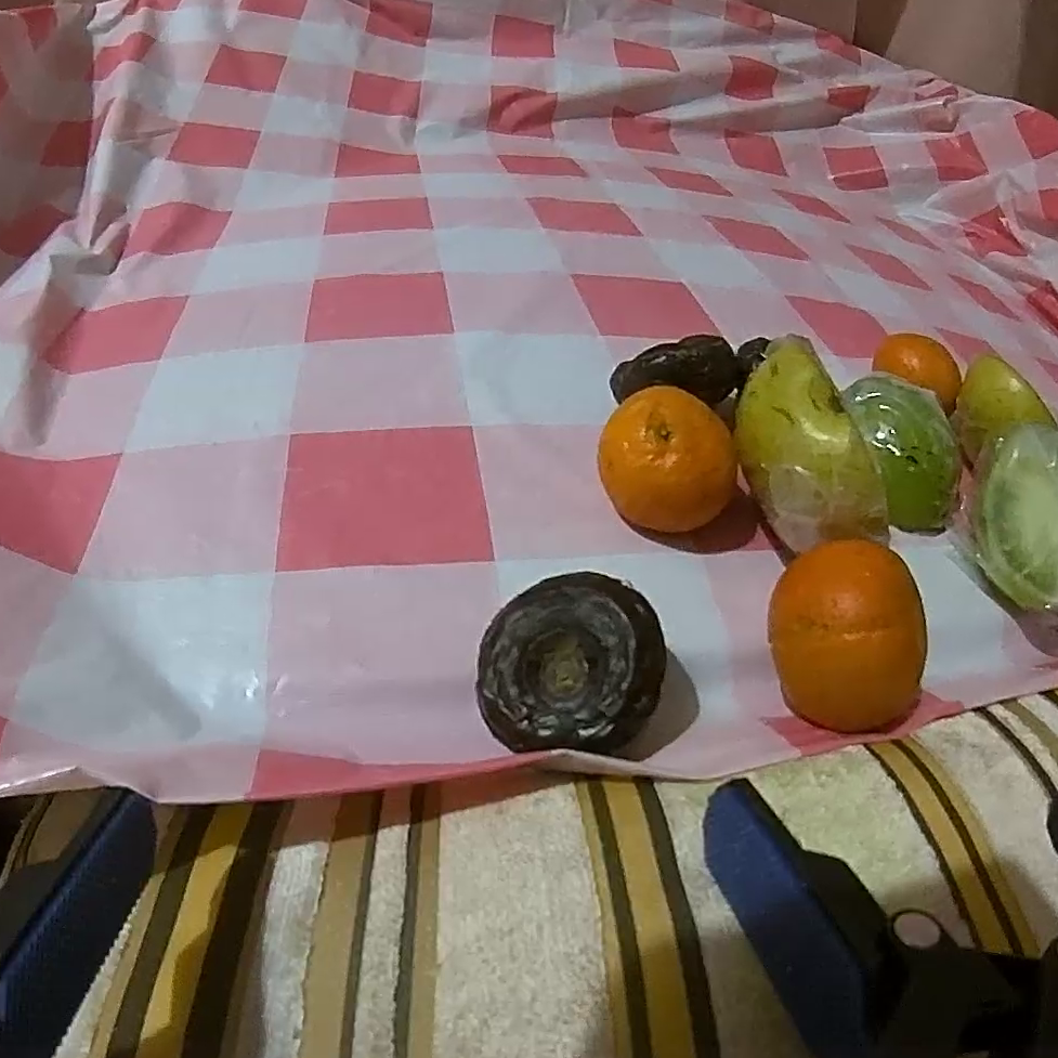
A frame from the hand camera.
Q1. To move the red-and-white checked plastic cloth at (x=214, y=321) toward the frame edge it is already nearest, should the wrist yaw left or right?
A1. Right.

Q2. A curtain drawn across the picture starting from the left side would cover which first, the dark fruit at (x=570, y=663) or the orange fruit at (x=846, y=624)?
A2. The dark fruit.

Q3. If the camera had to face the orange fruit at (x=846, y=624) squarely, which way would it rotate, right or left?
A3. Right.

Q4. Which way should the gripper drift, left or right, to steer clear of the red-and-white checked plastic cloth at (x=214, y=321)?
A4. Right.

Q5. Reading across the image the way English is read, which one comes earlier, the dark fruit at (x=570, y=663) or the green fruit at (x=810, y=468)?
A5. The dark fruit.

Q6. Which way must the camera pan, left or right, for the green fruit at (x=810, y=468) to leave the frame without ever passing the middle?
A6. Left.

